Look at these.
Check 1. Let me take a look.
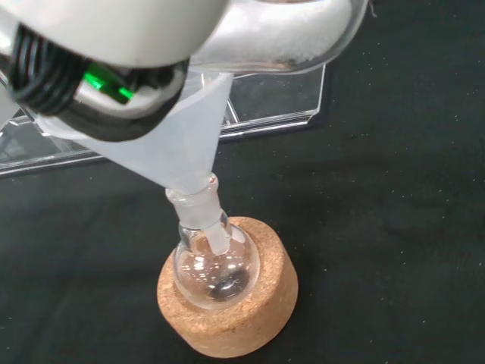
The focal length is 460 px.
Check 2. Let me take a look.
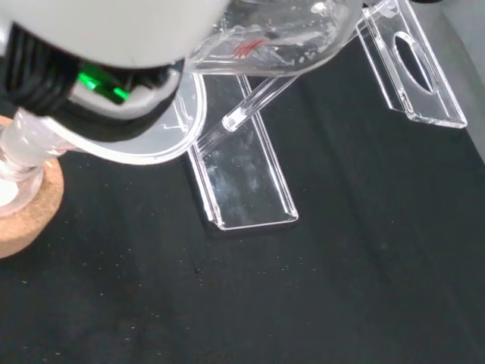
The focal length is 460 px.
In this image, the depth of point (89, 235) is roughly 29.6 centimetres.
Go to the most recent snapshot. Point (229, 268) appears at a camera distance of 35.3 centimetres.
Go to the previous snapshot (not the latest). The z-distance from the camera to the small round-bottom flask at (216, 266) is 24.3 centimetres.
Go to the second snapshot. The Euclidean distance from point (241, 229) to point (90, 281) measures 13.2 centimetres.
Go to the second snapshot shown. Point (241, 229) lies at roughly 37.7 centimetres from the camera.
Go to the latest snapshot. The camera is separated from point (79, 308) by 27.3 centimetres.
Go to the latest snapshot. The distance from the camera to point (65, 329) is 26.4 centimetres.
